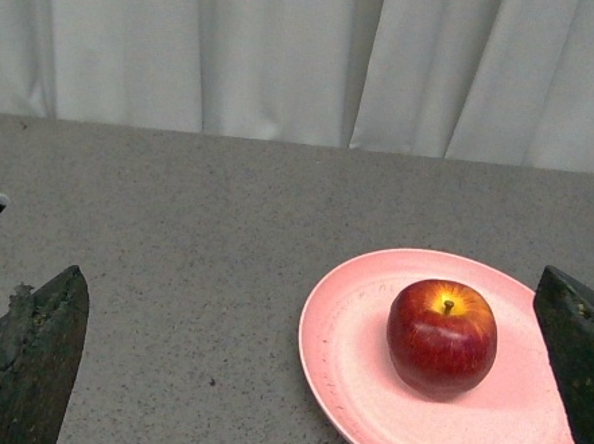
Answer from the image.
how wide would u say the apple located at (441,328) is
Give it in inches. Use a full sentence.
The span of the apple located at (441,328) from edge to edge is 2.9 inches.

